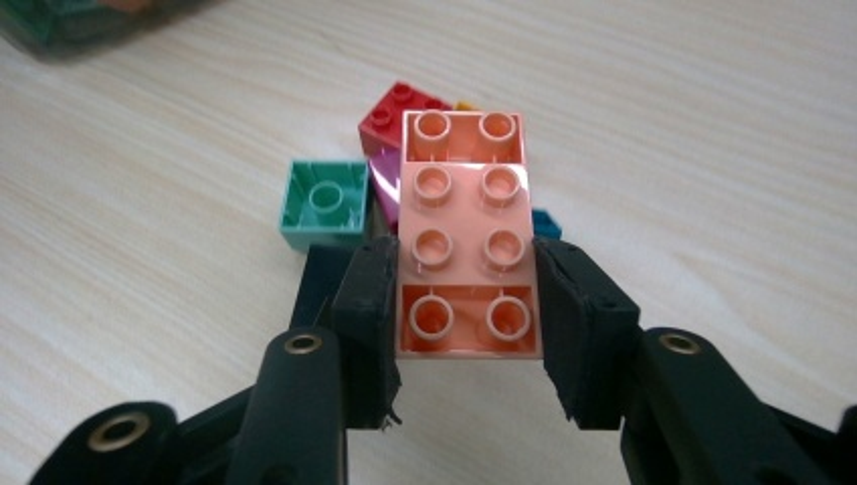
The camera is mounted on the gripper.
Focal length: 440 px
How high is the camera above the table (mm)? It's 168 mm up.
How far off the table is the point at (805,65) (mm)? Its height is 0 mm.
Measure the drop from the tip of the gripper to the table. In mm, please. I'd estimate 64 mm.
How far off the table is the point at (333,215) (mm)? Its height is 20 mm.
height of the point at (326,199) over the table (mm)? Its height is 16 mm.
